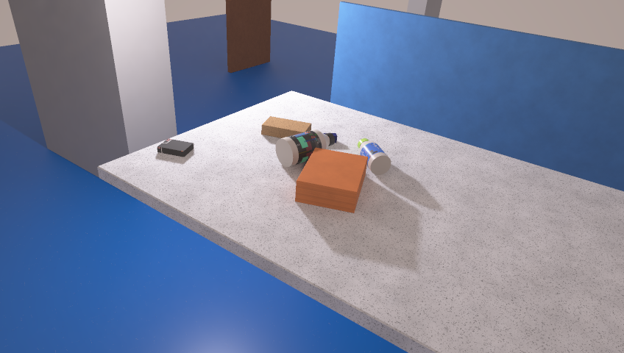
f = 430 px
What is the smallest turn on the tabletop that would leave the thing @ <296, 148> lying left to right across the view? Approximately 40 deg
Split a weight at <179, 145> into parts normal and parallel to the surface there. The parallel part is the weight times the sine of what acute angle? Approximately 0 deg
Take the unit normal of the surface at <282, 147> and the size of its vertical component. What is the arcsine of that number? Approximately 0 deg
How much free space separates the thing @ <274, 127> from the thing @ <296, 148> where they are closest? Approximately 4.0 cm
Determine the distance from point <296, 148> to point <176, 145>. Approximately 27.1 cm
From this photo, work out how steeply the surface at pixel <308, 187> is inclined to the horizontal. Approximately 90 deg
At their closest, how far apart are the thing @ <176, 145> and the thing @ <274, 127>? Approximately 17.3 cm
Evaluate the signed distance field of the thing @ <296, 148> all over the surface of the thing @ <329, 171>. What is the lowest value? Approximately 0.6 cm
